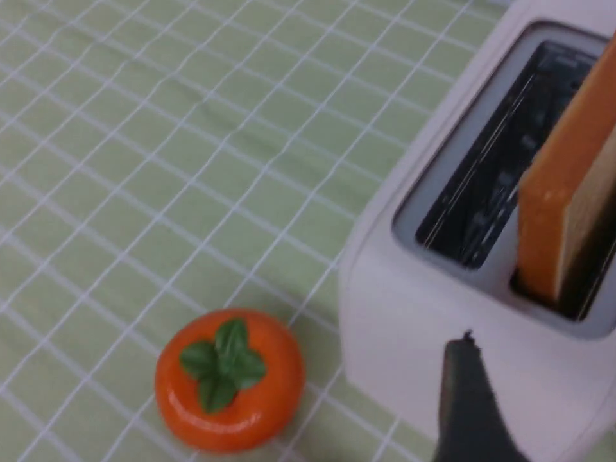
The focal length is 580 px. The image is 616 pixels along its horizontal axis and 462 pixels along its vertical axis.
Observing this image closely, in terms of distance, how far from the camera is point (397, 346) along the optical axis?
0.261 m

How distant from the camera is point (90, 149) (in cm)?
52.4

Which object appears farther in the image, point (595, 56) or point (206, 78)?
point (206, 78)

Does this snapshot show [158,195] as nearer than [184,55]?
Yes

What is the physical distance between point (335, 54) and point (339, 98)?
0.054 meters

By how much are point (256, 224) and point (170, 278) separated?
0.253ft

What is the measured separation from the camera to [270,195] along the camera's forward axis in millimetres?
469

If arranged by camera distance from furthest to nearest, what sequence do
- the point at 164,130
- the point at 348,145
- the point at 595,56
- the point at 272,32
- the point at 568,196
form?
the point at 272,32 → the point at 164,130 → the point at 348,145 → the point at 595,56 → the point at 568,196

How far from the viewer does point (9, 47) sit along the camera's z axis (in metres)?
0.615

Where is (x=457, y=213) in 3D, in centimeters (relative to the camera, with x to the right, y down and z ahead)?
(6.7, -0.8, 25.9)

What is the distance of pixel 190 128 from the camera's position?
0.520m

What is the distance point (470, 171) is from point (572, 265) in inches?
2.52

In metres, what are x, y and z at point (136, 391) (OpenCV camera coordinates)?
(-0.116, 0.110, 0.400)

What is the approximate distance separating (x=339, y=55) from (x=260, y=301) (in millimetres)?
252

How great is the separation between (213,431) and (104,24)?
457mm

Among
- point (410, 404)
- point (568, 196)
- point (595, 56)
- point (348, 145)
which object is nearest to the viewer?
point (568, 196)

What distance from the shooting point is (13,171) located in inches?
20.59

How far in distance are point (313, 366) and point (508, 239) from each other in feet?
0.623

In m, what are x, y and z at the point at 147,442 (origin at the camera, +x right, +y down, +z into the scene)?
(-0.104, 0.137, 0.381)

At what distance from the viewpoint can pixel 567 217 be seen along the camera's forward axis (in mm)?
195

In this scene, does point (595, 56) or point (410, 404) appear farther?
point (410, 404)

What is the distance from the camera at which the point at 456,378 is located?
9.4 centimetres

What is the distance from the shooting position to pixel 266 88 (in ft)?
1.743
